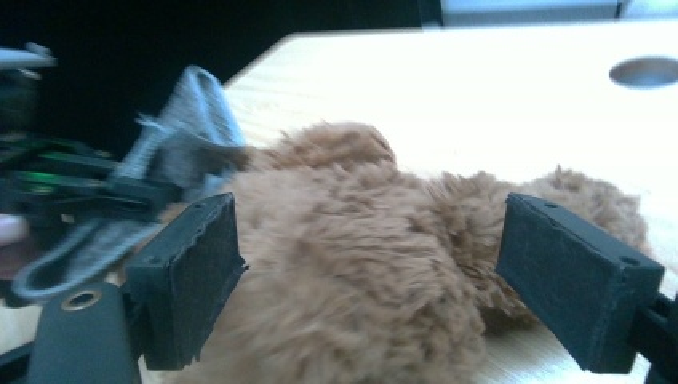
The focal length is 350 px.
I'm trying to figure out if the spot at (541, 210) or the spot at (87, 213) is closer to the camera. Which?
the spot at (541, 210)
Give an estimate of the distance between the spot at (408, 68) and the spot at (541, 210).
38.6cm
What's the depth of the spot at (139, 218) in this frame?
21.7cm
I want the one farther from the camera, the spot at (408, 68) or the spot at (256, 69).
the spot at (256, 69)
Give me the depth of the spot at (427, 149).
31.6cm
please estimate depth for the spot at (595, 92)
29.1cm
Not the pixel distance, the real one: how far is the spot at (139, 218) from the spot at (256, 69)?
48.9cm
